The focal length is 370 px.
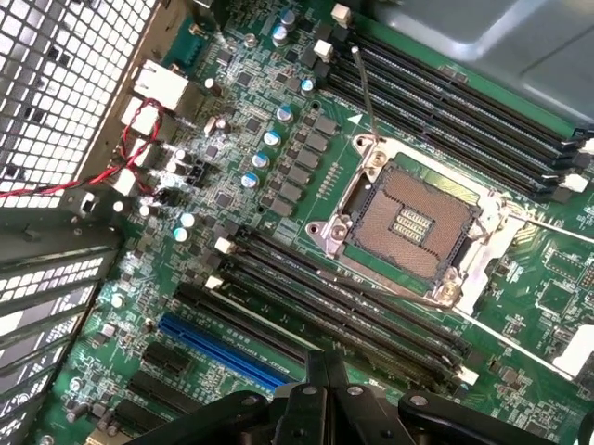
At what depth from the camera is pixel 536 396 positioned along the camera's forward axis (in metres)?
0.208

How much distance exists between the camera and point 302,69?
8.11 inches

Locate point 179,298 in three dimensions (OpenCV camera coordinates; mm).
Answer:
(-66, 41, 207)

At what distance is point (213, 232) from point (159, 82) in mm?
84

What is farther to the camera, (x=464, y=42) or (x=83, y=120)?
(x=464, y=42)

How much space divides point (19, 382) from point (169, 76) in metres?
0.176

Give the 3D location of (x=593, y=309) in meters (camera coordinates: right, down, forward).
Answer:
(0.168, 0.047, 0.204)

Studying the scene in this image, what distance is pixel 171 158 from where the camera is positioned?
212 mm

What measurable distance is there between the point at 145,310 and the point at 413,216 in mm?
166

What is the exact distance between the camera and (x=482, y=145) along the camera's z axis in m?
0.198

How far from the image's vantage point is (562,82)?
0.176m

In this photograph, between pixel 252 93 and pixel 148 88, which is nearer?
pixel 148 88

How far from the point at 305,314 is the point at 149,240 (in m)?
0.102

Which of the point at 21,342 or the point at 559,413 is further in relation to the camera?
the point at 559,413

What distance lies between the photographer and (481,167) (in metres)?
0.199

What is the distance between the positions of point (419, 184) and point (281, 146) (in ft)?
0.265

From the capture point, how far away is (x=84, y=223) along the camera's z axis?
0.656ft

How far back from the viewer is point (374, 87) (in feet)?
0.659

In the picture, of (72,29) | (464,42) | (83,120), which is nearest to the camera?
(72,29)

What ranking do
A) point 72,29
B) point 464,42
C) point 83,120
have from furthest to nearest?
point 464,42 → point 83,120 → point 72,29

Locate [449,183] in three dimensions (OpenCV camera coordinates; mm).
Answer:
(86, -25, 205)

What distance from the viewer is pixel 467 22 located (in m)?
0.175

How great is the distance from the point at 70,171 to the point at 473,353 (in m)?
0.223
